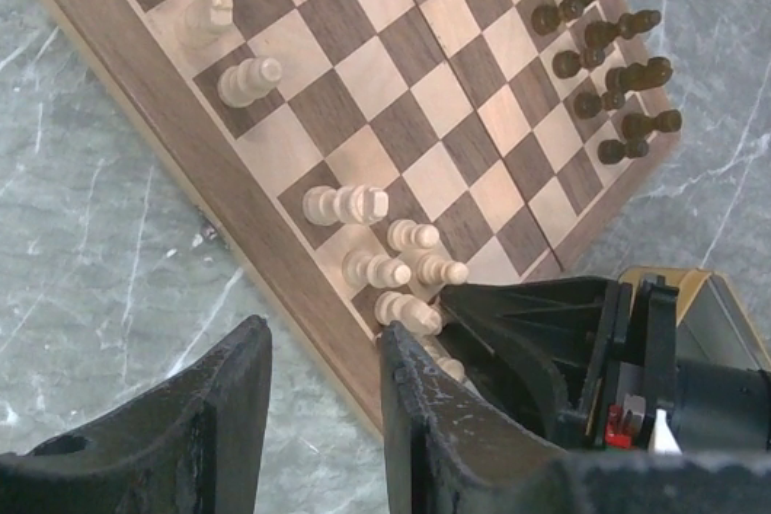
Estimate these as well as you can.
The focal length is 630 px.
sideways move to the square wooden chessboard near (x=418, y=105) (centimeters; positive means right) ... +3.8
the square wooden chessboard near (x=418, y=105) forward separation from the fingertips along the approach axis (centimeters) ... 17.5
